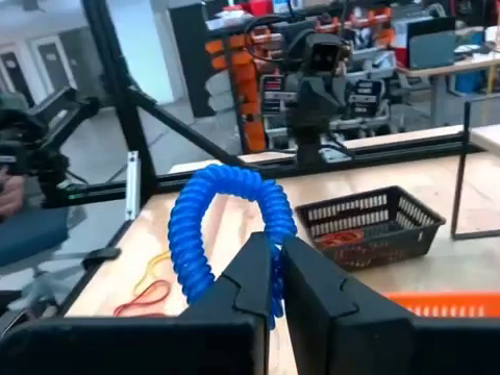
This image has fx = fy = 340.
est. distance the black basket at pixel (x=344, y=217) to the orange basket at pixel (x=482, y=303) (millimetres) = 224
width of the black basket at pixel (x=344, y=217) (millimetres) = 156
